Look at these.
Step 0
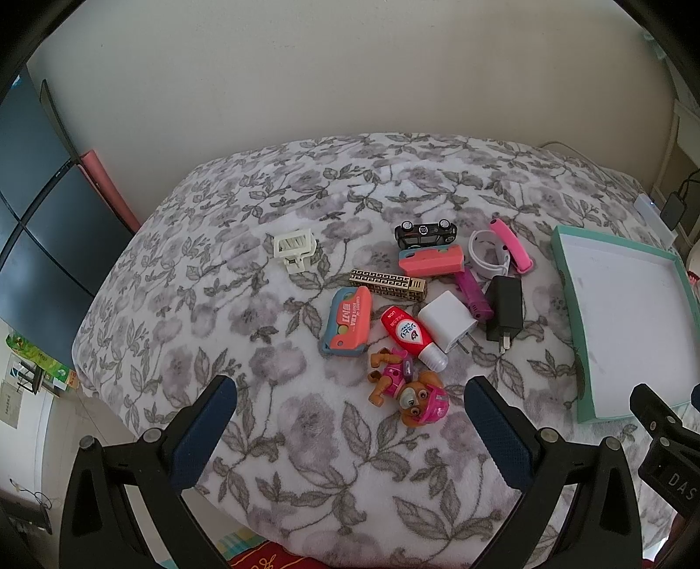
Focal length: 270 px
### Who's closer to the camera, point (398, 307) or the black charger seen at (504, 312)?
the black charger seen at (504, 312)

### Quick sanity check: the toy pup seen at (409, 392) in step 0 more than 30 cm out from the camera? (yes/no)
no

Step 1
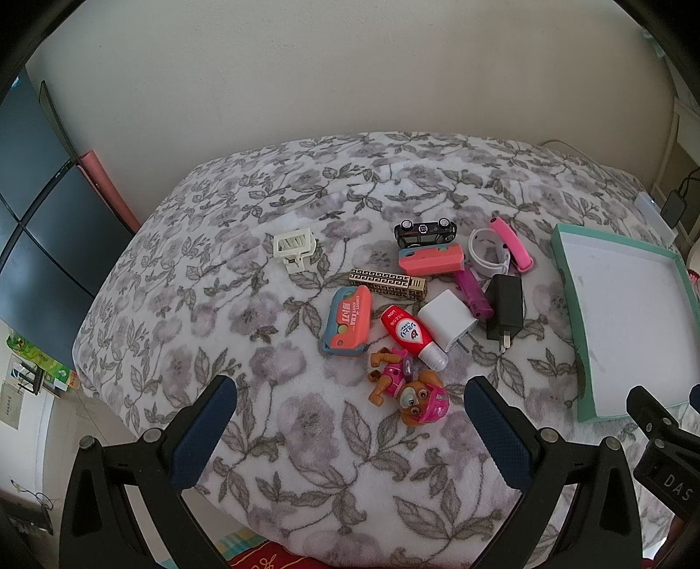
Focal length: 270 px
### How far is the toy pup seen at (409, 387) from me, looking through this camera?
19.7 cm

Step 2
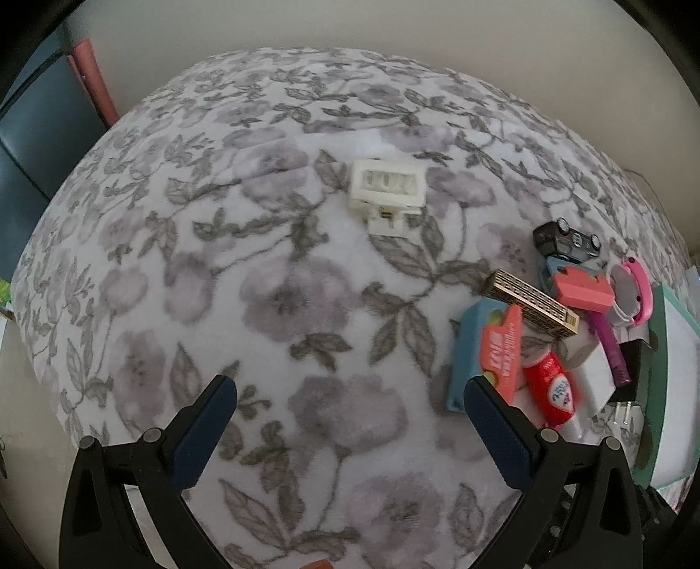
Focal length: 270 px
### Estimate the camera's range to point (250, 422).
13.5 cm

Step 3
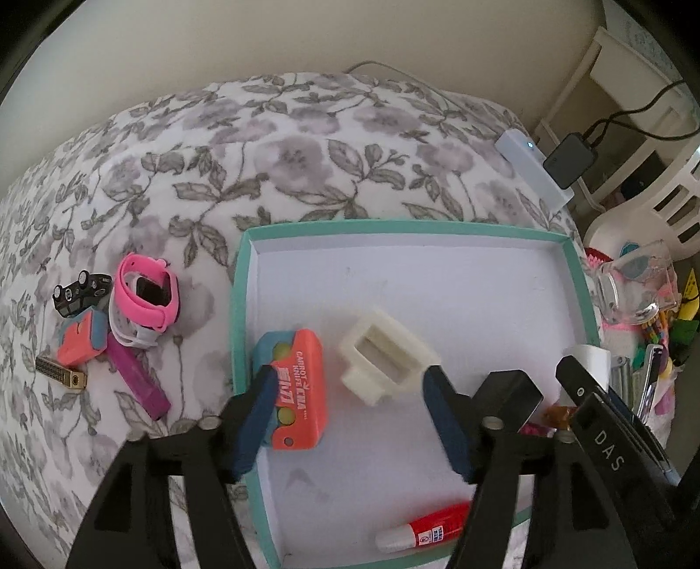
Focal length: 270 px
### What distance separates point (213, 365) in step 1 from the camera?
28.0 cm

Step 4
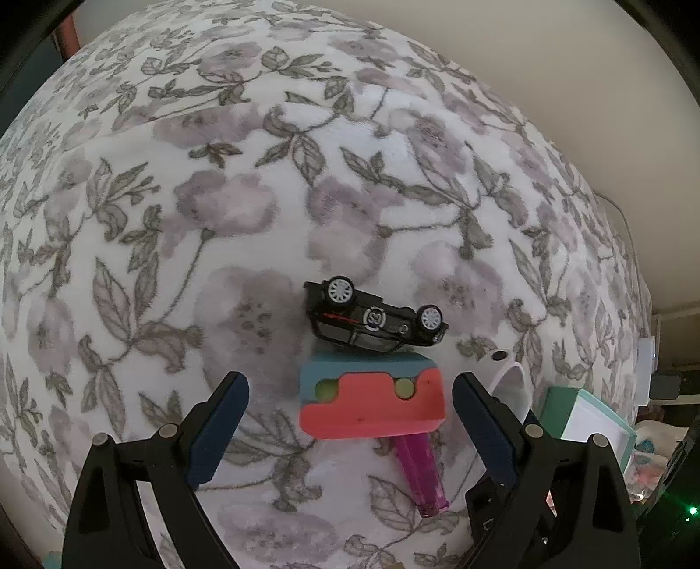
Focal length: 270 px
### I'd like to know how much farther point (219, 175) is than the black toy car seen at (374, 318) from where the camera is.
2.8 cm

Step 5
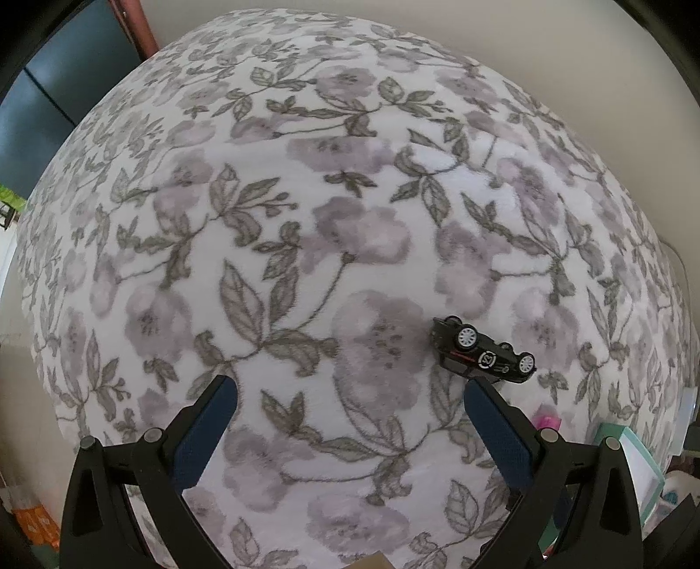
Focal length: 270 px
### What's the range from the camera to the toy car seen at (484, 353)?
13.0 cm

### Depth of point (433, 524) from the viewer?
12.8 cm

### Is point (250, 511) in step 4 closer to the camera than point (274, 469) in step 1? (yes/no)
yes

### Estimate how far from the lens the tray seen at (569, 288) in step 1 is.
22.0 cm

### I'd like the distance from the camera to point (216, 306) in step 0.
33.5 cm

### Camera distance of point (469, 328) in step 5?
13.0 cm

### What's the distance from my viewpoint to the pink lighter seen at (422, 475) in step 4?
12.5 cm

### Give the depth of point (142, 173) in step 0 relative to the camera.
87.2 cm

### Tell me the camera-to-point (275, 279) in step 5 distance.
17.0 cm

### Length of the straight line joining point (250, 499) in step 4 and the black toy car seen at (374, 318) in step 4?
12.7 cm

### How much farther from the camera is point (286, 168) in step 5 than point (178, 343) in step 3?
2.6 cm

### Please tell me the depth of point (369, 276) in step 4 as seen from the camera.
15.1 cm

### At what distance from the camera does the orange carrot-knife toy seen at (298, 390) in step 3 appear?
13.8 cm

